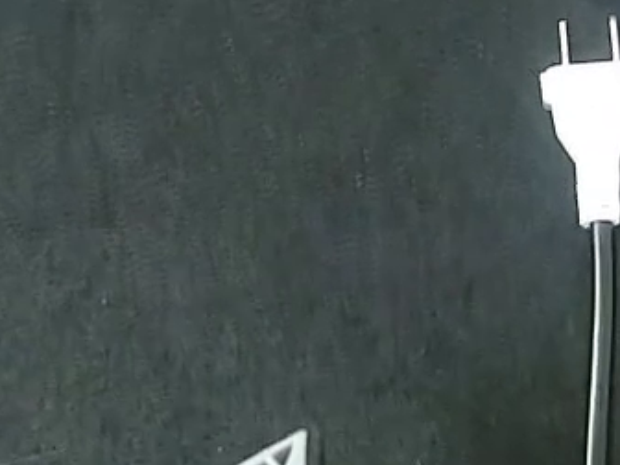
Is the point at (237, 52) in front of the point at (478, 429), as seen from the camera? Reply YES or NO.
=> NO
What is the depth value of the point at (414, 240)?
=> approximately 0.206 m
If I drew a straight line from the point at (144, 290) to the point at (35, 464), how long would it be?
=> approximately 0.048 m
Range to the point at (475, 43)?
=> approximately 0.225 m
